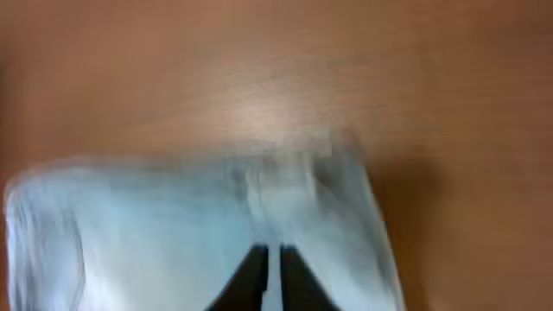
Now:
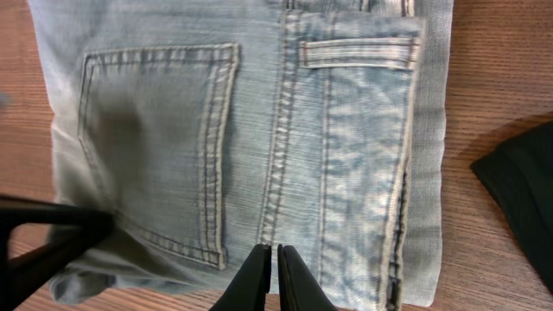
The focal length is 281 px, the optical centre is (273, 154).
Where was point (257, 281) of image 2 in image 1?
on the gripper
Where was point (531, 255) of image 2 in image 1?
out of view
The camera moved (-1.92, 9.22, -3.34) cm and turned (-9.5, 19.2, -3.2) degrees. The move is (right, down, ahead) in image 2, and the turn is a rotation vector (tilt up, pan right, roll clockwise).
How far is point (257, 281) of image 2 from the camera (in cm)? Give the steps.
Match in image 1: it moves with the camera, so can't triangulate
Depth ≈ 6.6 cm
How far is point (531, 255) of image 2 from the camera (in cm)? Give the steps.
Match in image 1: out of view, so can't triangulate
Depth ≈ 15.2 cm
